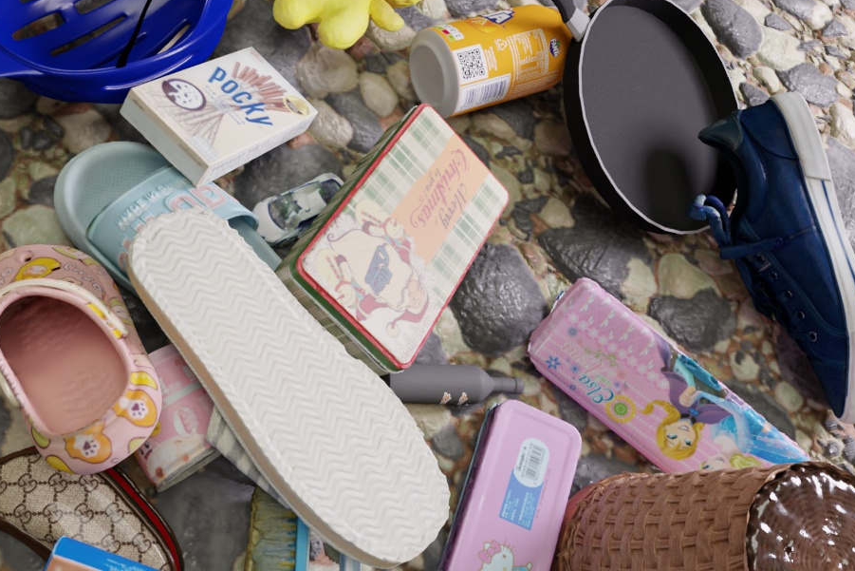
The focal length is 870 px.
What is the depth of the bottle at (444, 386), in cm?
66.8
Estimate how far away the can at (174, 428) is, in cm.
57.9
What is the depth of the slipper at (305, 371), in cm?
56.5
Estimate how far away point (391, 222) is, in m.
0.641
